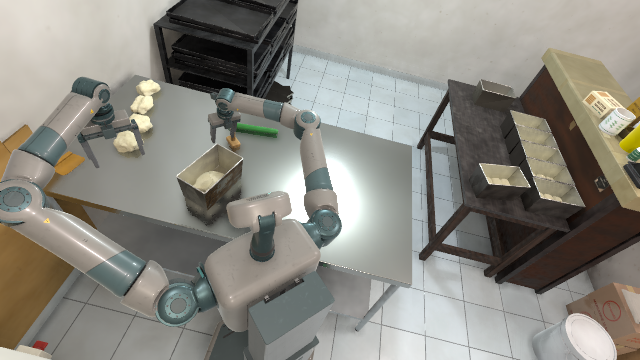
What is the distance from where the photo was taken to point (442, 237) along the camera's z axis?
225.6cm

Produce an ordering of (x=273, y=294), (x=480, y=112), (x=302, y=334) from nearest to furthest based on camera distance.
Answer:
(x=273, y=294)
(x=302, y=334)
(x=480, y=112)

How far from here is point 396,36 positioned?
3838 mm

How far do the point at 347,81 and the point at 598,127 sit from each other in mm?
2603

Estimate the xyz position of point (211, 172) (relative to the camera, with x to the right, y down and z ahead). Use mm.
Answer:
(-535, -37, 1600)

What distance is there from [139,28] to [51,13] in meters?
0.638

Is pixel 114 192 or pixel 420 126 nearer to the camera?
pixel 114 192

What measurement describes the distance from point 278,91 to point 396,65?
1.716 meters

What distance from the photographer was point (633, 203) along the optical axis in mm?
1574

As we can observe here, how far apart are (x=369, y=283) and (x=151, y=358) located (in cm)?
133.7

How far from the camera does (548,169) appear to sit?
2098 millimetres

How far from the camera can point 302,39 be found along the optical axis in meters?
4.078

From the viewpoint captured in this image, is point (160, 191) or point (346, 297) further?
point (346, 297)

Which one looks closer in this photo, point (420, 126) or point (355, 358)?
point (355, 358)

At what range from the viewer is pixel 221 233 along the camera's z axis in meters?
1.450

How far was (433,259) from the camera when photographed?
2.549 metres

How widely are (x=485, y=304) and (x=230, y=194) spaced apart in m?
2.014

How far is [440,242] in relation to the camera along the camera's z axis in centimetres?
230.4

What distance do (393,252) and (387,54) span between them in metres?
3.160

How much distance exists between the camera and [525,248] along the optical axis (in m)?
2.175

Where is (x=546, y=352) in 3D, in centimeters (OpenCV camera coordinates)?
(147.3, 112.2, 211.0)

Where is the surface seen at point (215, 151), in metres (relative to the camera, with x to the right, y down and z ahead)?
(-0.517, -0.141, 1.606)

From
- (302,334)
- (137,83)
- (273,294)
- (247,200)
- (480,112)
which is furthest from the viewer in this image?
(480,112)
